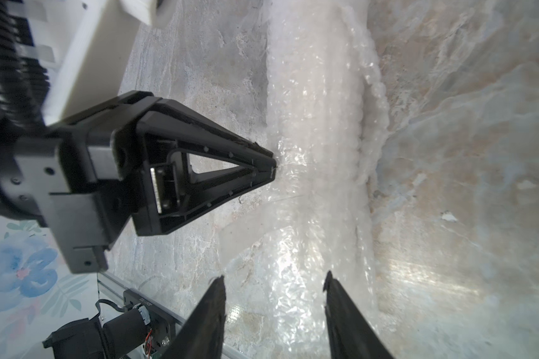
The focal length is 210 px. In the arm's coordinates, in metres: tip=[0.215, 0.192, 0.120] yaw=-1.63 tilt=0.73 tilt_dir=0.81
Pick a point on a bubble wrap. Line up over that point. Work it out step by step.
Bubble wrap: at (315, 138)
Where the gripper would land: (358, 230)
Error right in the picture ≈ -0.013 m
Error up in the picture ≈ 0.070 m
Picture right, in the arm's axes = (cos(yaw), sin(yaw)) = (cos(-1.63), sin(-1.63)) = (-0.059, -0.998)
Picture up, in the arm's axes = (-sin(yaw), cos(yaw)) = (0.998, -0.059)
Move = error right × picture right + error up × picture up = -0.013 × (-0.059, -0.998) + 0.070 × (0.998, -0.059) = (0.071, 0.009) m
Target = tip + move = (0.215, 0.192) + (0.071, 0.009) = (0.286, 0.201) m
Length of the move = √(0.071² + 0.009²) = 0.072 m
Lined up before moving (within 0.02 m)? 0.072 ≥ 0.02, so no
